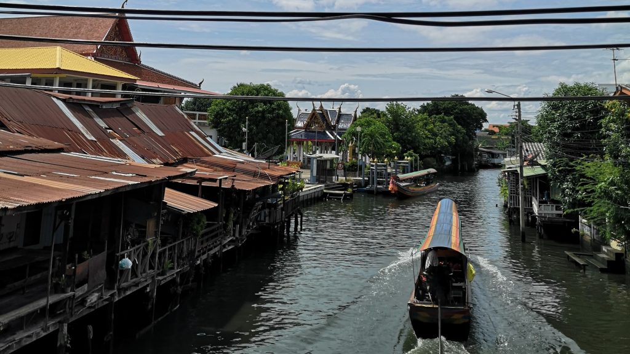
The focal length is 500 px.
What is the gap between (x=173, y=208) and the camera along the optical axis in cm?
1476

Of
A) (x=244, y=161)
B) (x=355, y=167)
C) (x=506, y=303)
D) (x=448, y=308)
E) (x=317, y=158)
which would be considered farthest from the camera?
(x=355, y=167)

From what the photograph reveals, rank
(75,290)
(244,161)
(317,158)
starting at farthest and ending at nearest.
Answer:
(317,158) → (244,161) → (75,290)

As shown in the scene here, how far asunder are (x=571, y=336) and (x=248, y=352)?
9.79 m

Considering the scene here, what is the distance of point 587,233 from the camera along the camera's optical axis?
90.9 feet

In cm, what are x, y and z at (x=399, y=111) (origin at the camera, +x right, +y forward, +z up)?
(1181, 6988, 915)

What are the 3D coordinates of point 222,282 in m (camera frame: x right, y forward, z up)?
(-3.67, 19.84, -4.18)

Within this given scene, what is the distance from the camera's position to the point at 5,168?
11727 millimetres

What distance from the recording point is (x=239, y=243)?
21.7 m

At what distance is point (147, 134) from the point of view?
24203mm

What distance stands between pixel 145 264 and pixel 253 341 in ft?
12.3

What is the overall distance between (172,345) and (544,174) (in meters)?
25.6

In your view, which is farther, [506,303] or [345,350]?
[506,303]

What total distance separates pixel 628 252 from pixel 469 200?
1070 inches

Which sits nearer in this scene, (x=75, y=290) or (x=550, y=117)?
(x=75, y=290)

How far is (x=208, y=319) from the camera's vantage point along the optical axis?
1577 centimetres

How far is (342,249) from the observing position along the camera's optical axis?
1055 inches

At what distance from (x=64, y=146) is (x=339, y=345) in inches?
449

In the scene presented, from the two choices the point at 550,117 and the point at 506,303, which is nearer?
the point at 506,303

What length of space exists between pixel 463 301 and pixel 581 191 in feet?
43.4

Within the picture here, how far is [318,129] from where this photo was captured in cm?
6588

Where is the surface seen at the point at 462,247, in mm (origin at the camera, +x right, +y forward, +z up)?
(5055, 17094, -2406)

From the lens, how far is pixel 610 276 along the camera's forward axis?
21391 millimetres
